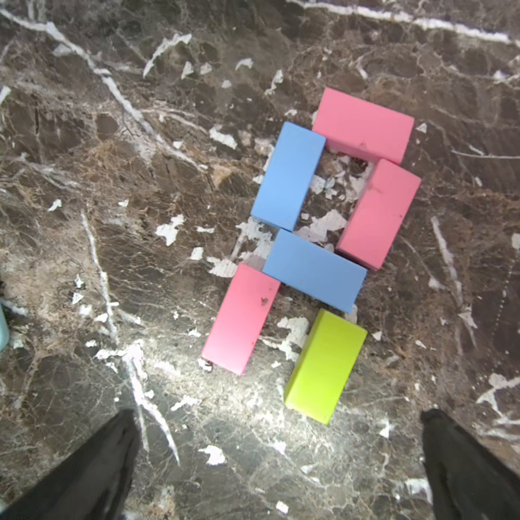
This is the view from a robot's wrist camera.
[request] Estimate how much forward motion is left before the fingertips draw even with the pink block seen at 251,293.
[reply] 9.2 centimeters
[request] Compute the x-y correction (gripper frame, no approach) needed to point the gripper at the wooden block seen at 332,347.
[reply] right 3.2 centimeters and down 3.8 centimeters
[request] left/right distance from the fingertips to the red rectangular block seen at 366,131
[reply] right 5.4 centimeters
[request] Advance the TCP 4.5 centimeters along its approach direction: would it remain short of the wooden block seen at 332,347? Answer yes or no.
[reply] yes
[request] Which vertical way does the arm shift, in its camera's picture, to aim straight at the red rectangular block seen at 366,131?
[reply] up
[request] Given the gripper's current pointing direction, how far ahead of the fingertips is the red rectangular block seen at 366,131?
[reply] 13.8 centimeters
